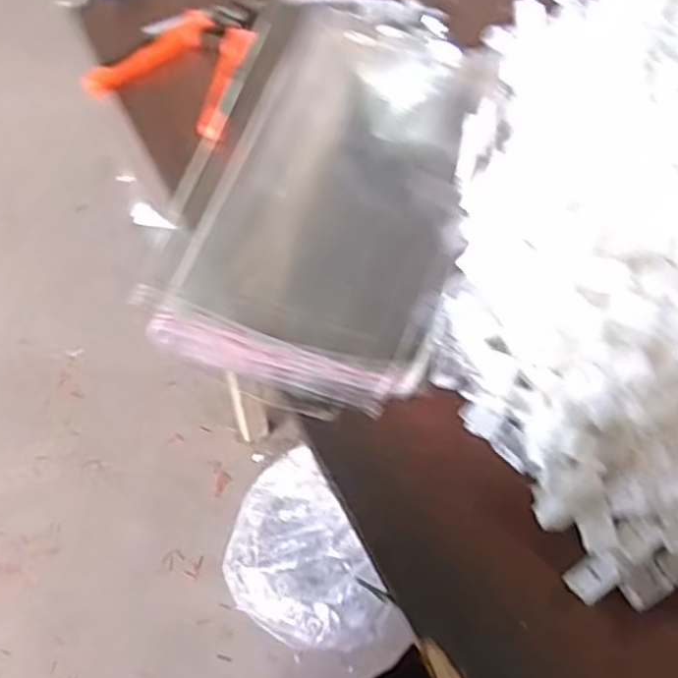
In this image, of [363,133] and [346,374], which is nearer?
[346,374]

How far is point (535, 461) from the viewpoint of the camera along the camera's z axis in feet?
1.474

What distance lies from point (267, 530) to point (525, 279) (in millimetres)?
699

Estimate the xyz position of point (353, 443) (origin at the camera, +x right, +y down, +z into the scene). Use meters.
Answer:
(0.011, 0.078, 0.530)

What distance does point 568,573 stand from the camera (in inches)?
16.91

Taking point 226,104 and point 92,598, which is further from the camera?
point 92,598

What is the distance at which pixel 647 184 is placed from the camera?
18.23 inches

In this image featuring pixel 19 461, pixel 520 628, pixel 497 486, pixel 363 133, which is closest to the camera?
pixel 520 628

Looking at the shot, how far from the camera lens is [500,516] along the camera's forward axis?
45.7 centimetres

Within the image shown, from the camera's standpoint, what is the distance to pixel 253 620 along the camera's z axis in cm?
107.8

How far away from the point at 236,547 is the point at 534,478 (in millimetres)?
736

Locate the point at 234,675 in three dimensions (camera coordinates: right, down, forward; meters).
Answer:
(-0.157, 0.507, 1.071)

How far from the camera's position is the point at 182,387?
126.9 cm

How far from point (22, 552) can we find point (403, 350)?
91.0 cm

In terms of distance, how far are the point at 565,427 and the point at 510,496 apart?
0.062m

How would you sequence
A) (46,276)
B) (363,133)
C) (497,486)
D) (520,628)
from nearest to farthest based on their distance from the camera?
(520,628) → (497,486) → (363,133) → (46,276)

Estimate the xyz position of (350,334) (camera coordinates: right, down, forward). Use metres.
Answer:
(0.008, -0.003, 0.517)

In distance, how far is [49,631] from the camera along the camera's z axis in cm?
108.0

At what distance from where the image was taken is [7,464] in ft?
4.008

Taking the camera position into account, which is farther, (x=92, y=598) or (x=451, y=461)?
(x=92, y=598)

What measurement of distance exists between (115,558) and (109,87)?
755 mm

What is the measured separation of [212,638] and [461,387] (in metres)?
0.781

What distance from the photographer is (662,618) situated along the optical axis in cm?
41.4
